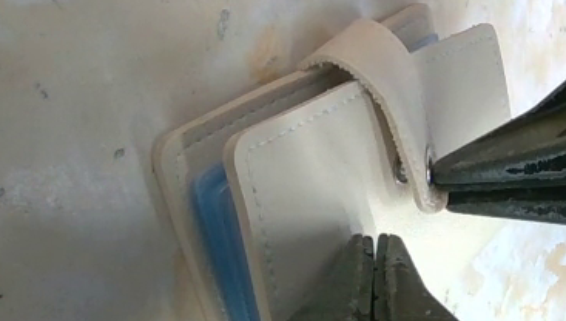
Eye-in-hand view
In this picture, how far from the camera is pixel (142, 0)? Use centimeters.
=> About 12.4 cm from the camera.
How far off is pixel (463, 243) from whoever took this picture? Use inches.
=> I'd estimate 7.5 in.
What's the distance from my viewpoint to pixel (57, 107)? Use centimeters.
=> 11.4 cm.
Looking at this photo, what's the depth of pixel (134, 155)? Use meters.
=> 0.125 m or so.
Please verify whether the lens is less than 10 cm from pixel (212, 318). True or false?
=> false
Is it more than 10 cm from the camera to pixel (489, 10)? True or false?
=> true
